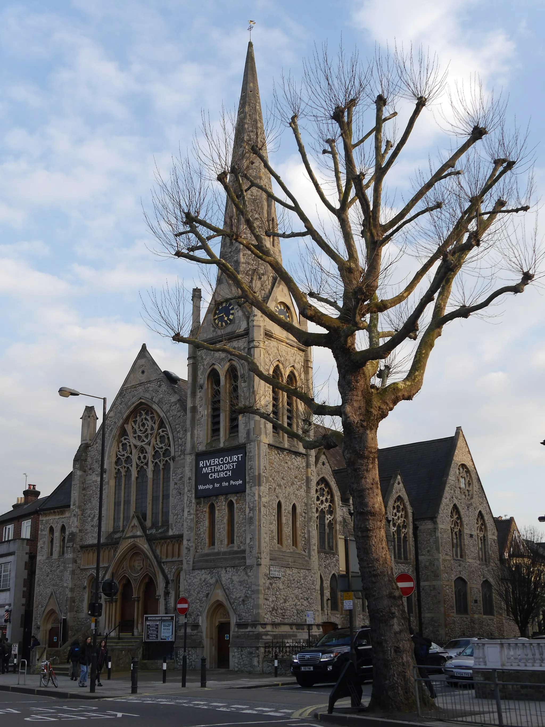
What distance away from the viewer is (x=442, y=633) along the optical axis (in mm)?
37000

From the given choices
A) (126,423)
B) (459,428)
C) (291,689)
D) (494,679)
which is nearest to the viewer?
(494,679)

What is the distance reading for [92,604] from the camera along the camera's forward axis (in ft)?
71.6

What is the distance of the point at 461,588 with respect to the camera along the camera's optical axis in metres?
40.0

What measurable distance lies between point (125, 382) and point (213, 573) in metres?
11.3

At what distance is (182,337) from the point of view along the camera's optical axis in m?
17.8

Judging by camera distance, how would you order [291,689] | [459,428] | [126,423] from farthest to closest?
[459,428] > [126,423] > [291,689]

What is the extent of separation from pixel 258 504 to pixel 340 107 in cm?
1689

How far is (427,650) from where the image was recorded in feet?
49.1

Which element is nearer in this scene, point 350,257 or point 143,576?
point 350,257

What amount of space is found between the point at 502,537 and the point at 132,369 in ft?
100

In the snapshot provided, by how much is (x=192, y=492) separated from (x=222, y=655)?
636cm

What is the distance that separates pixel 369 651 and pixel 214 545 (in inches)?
401

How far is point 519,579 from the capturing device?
39719 mm

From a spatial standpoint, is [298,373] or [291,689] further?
[298,373]

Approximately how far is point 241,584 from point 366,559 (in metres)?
15.9

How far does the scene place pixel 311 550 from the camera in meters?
30.5

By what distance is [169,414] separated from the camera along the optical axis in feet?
110

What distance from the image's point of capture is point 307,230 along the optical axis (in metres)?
15.5

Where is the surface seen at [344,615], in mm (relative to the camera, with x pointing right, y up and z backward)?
(3194, -11116, -33094)

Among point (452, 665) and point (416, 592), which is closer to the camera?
point (452, 665)

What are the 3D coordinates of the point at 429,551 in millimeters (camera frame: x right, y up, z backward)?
(8245, -9828, -39219)

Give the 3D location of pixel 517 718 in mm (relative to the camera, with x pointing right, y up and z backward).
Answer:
(3445, -4979, -10508)
